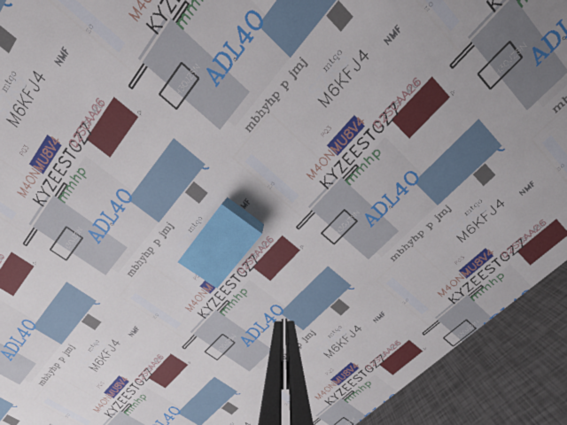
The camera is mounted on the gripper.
d(the block near column 221, row 243, the spot at pixel column 535, row 296) ... 23.3 in.
the spot at pixel column 428, row 182 distance from viewpoint ... 8.0 in.
the block near column 221, row 243 z-depth ... 7.6 in.
